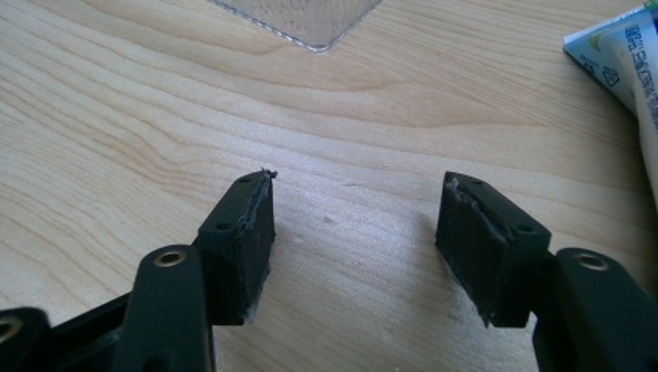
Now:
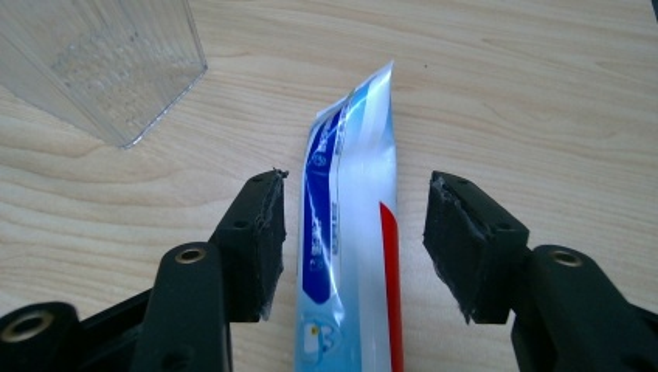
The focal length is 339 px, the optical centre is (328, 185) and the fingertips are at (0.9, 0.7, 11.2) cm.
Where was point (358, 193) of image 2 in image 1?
out of view
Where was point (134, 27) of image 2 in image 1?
out of view
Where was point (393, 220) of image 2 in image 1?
out of view
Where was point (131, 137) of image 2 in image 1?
[324, 39]
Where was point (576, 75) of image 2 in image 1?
out of view
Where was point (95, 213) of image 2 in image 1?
[293, 120]
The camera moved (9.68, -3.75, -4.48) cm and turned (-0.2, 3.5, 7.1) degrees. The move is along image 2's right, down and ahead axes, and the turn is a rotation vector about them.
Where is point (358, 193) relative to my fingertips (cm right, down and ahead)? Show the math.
In image 1: out of view, so can't triangulate
Estimated depth ≈ 14.5 cm
Right of the camera = (x − centre x) × depth / focal length = (358 − 328) × 14.5 / 339 = 1.3 cm
Down from the camera = (y − centre y) × depth / focal length = (193 − 185) × 14.5 / 339 = 0.3 cm
Offset = (right, down, depth) − fingertips = (1.3, 0.3, 14.5) − (0.9, 0.7, 11.2) = (0.4, -0.4, 3.3) cm
Would the fingertips close on that exact spot? no
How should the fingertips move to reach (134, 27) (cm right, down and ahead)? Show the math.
In image 1: out of view, so can't triangulate
Estimated depth ≈ 16.2 cm
Right of the camera ≈ -9.4 cm
Down from the camera ≈ -7.7 cm
Offset = (right, down, depth) − fingertips = (-9.4, -7.7, 16.2) − (0.9, 0.7, 11.2) = (-10.3, -8.4, 5.0) cm
Would the fingertips close on that exact spot? no
